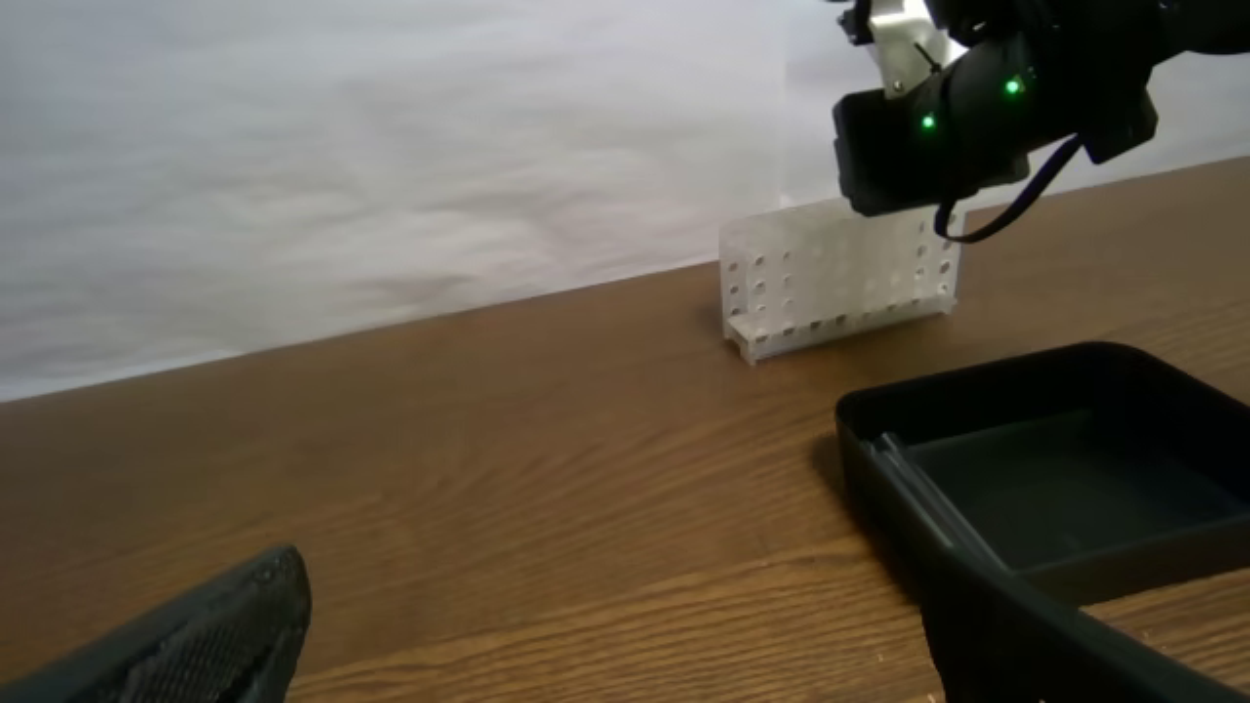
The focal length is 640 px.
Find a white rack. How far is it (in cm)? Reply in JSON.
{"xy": [834, 274], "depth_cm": 46.2}
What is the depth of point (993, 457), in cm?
35.7
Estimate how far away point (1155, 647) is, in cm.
25.1
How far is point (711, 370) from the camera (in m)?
0.479
